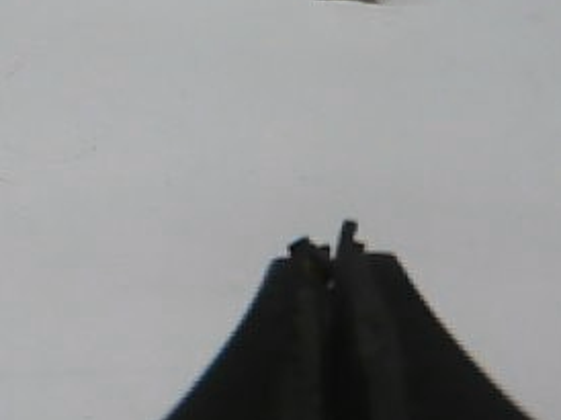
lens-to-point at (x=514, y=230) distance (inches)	16.6
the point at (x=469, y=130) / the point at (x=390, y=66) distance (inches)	2.0
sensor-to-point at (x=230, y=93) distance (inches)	17.8
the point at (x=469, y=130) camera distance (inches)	17.9
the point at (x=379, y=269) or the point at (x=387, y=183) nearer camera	point at (x=379, y=269)
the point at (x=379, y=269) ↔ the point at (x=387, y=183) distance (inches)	12.3
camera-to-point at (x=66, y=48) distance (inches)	18.1
